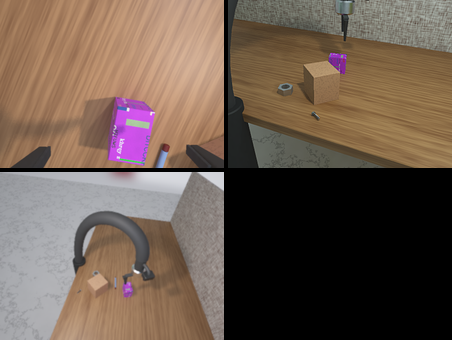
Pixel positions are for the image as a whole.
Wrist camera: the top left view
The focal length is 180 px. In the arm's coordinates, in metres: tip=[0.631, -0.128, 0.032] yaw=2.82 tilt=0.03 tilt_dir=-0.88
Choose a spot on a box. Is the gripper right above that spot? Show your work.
Box: at (130, 131)
Going straight down, the gripper lands at: (115, 121)
Error right in the image ≈ 0.015 m
Error up in the image ≈ -0.012 m
Image right, in the arm's axes = (cos(yaw), sin(yaw)) = (cos(2.82), sin(2.82)) = (-0.949, 0.316)
Image up, in the arm's axes = (-sin(yaw), cos(yaw)) = (-0.316, -0.949)
Move = error right * image right + error up * image up = 0.015 * (-0.949, 0.316) + (-0.012) * (-0.316, -0.949) = (-0.010, 0.016) m
Target = tip + move = (0.631, -0.128) + (-0.010, 0.016) = (0.621, -0.112) m
Length of the move = sqrt((-0.010)^2 + 0.016^2) = 0.019 m
Lined up (within 0.02 m)? 0.019 < 0.02, so yes
